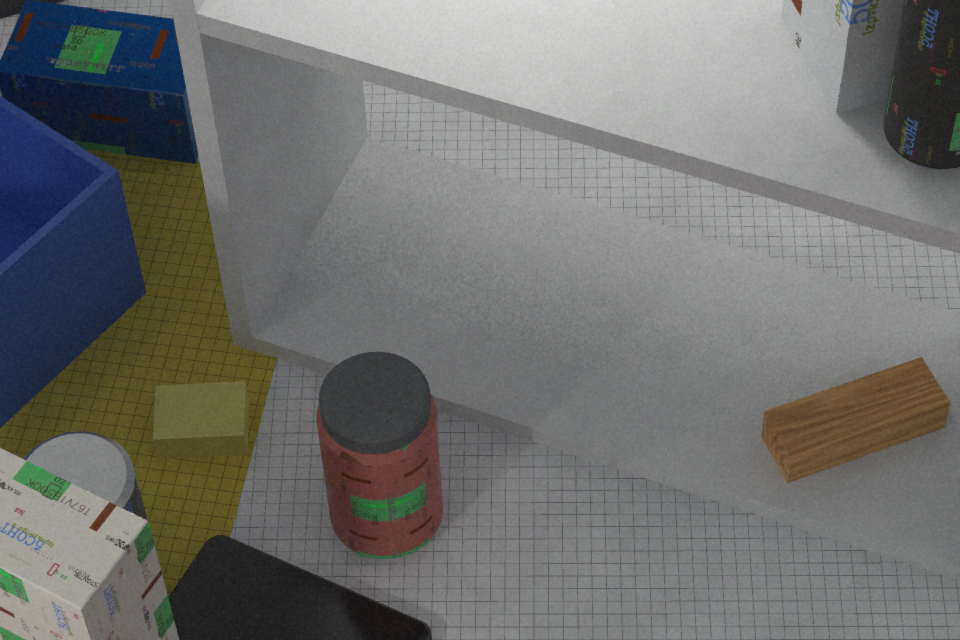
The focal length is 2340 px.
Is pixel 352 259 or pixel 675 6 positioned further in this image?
pixel 352 259

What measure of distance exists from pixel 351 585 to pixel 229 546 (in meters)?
0.075

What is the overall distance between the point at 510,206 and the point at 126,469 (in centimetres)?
35.7

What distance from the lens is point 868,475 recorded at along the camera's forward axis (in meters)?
1.380

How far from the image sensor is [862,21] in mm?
1120

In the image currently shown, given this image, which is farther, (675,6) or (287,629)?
(287,629)

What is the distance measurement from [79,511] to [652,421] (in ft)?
1.309

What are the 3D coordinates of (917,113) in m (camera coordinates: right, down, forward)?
(0.209, -0.099, 1.118)

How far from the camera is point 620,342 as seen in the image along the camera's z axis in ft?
4.732

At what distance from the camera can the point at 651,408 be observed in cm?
141.2

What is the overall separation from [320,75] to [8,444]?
29.4cm

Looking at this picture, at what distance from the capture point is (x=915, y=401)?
1.379 meters

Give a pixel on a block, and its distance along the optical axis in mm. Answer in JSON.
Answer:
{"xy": [854, 419], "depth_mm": 1372}

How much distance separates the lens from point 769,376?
1.424m

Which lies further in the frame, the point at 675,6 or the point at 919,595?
the point at 919,595

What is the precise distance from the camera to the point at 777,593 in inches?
53.18

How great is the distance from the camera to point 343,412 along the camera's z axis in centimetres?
128.2

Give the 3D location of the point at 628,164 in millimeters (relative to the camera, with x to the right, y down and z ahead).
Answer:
(98, -103, 1548)
